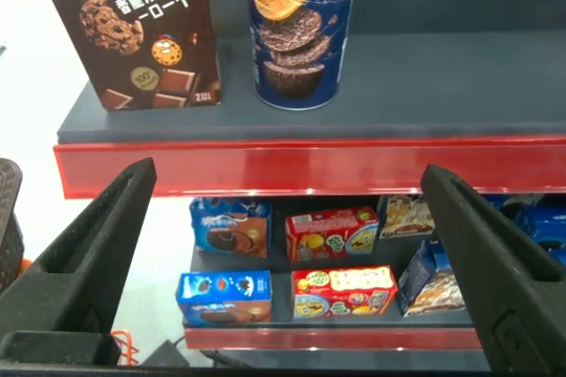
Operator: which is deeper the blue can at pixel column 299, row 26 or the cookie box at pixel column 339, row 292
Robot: the cookie box
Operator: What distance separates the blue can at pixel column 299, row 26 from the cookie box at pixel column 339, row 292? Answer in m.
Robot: 0.373 meters
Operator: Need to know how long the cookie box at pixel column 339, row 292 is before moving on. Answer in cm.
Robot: 14.3 centimeters
